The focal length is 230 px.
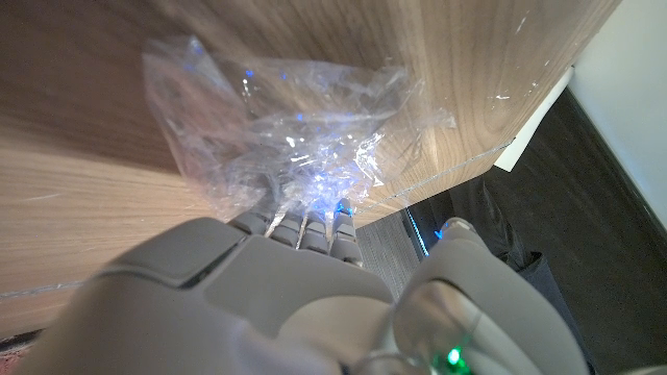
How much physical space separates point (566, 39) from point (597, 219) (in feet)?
5.518

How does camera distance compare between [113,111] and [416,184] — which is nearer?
[113,111]

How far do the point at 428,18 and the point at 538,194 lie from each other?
5.775 ft

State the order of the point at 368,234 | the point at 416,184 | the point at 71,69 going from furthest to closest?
the point at 368,234
the point at 416,184
the point at 71,69

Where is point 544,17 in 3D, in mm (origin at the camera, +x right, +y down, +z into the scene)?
(100, -80, 113)

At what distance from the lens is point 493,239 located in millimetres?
1042

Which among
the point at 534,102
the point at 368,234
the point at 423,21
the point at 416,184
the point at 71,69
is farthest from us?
the point at 368,234

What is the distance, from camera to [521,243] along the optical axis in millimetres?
1031

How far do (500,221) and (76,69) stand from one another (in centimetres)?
126.2

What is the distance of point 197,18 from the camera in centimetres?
6.1

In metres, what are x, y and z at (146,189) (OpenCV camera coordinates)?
(-0.098, -0.003, 0.118)

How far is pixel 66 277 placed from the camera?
0.591ft

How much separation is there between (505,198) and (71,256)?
1.853 meters

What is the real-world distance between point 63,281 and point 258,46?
24.9cm

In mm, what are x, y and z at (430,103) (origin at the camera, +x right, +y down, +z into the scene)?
(58, -53, 143)

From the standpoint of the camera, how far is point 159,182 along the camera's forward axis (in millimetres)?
118

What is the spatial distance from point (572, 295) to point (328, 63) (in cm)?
189.7

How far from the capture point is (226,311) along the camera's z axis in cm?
5.5

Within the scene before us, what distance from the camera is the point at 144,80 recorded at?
0.071 m

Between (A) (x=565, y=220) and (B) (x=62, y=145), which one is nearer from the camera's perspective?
(B) (x=62, y=145)

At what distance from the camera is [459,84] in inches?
5.52

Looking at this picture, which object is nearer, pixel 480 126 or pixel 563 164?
pixel 480 126

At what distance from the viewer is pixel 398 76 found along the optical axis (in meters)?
0.107
